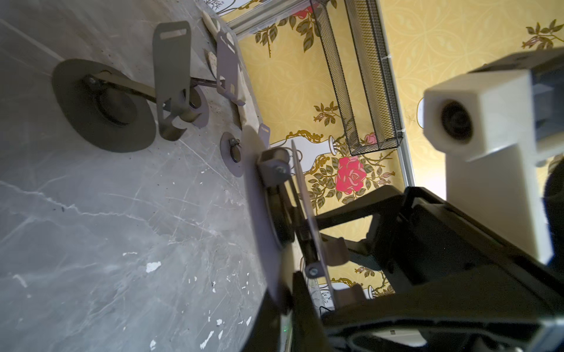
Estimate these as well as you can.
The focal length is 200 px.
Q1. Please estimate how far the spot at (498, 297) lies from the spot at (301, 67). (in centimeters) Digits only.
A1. 66.7

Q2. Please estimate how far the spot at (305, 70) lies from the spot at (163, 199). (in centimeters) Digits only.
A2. 57.5

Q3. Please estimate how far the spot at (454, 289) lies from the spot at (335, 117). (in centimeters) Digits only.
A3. 61.7

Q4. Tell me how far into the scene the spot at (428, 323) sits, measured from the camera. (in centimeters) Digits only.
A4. 8.0

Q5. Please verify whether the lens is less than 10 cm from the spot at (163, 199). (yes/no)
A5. No

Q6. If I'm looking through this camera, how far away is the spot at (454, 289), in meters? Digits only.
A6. 0.083

